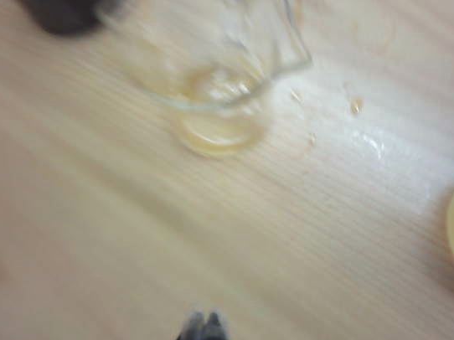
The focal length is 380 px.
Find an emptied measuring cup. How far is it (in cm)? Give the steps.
Position in the image: (206, 41)
Opposite edges: (138, 83), (290, 7)
Span in pixels = √((290 - 138)² + (83 - 7)²) = 170 px
True span ≈ 9.0 cm
Depth = focal length × true span / span in pixels = 380 × 9.0 / 170 = 20.1 cm
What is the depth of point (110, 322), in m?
0.17
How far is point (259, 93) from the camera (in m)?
0.19
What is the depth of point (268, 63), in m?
0.20
